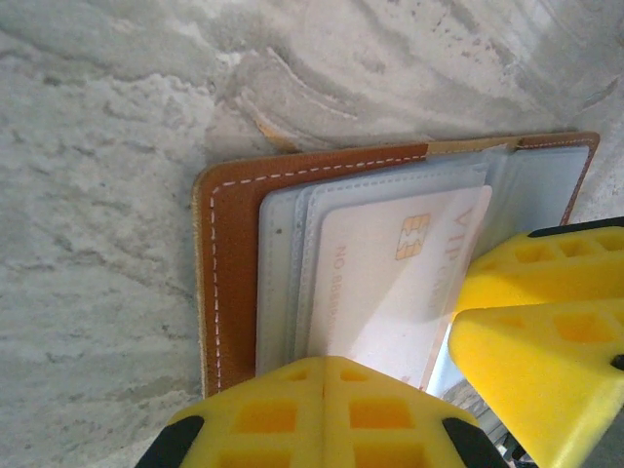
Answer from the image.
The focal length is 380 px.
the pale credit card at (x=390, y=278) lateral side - right
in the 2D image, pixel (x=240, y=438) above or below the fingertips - below
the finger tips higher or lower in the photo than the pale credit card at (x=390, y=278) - lower
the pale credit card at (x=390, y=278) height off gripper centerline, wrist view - up 2 centimetres
